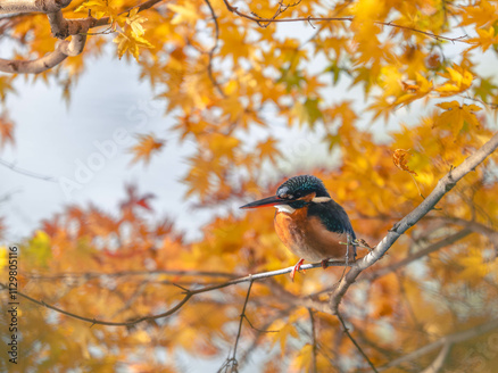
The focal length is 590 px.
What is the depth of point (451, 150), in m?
0.539
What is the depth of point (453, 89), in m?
0.488
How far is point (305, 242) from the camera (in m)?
0.477
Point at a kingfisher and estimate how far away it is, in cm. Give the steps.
Location: (310, 222)
Edge pixels: (279, 187), (353, 259)
Apparent size = √((353 - 279)² + (259 - 187)²) = 103 px
Real size ≈ 8.4 cm
Depth = focal length · real size / apparent size = 590 · 8.4 / 103 = 48.1 cm
